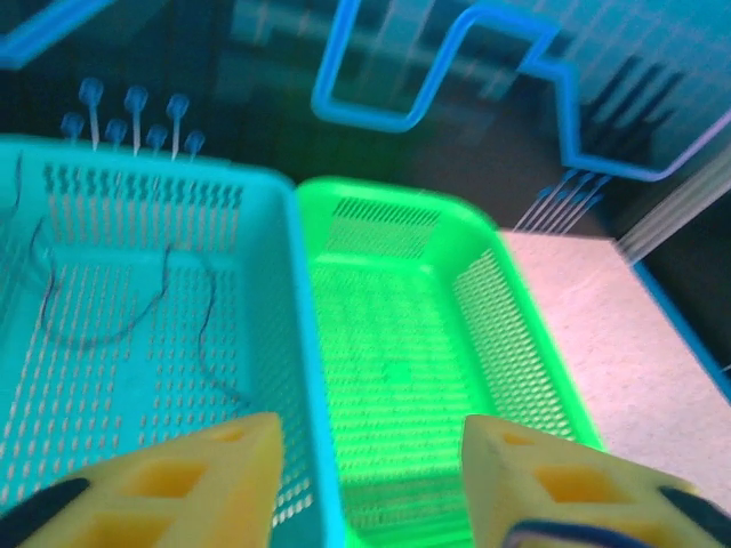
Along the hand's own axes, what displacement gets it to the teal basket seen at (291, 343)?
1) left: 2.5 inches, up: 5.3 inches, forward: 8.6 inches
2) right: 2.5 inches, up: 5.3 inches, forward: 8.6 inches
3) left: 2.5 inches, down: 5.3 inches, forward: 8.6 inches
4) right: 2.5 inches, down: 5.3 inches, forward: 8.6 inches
3
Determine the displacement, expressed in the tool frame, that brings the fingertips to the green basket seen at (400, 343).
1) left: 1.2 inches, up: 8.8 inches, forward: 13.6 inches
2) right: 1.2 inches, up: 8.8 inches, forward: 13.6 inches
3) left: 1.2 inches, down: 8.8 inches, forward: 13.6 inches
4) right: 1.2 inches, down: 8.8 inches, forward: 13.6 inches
4
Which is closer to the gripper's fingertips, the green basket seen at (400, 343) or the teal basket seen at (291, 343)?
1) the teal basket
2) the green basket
1
